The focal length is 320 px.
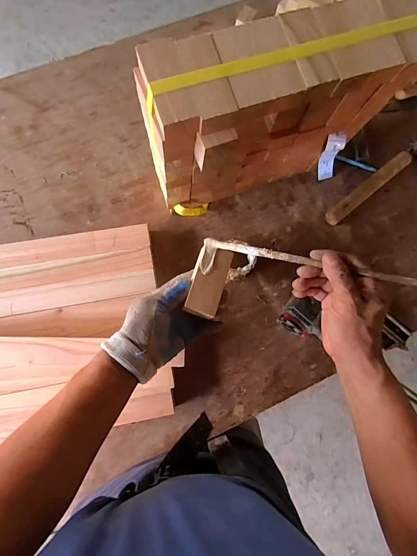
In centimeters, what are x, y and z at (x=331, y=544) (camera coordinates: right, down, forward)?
(53.7, 116.1, 137.8)

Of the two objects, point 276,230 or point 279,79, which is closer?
point 279,79

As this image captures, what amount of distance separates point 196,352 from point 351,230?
0.419 metres

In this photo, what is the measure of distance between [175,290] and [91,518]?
0.257m

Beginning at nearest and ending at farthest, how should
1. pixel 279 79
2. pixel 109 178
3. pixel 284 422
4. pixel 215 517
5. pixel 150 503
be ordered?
pixel 215 517 < pixel 150 503 < pixel 279 79 < pixel 109 178 < pixel 284 422

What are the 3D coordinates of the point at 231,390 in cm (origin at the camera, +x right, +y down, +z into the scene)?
(4.5, 21.7, 60.9)

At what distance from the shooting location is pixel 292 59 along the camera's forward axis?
370 millimetres

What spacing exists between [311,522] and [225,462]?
1.350 metres

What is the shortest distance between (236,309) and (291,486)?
1.170 meters

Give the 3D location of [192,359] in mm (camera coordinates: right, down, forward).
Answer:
(-31, 159, 620)

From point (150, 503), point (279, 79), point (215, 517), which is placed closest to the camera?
point (215, 517)

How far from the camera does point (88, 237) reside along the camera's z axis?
0.590m

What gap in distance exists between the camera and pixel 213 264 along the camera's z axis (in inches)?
17.76

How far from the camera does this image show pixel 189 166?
475 millimetres

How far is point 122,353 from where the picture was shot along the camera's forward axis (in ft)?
1.270

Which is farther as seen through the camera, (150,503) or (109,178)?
(109,178)

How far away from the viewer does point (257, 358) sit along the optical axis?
61.9cm

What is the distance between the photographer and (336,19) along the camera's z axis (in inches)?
15.04

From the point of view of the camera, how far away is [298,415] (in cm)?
143.4

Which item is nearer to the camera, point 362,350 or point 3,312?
point 362,350

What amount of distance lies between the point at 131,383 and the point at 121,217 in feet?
1.225

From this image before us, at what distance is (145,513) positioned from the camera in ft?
0.988

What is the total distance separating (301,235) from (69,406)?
0.528 m
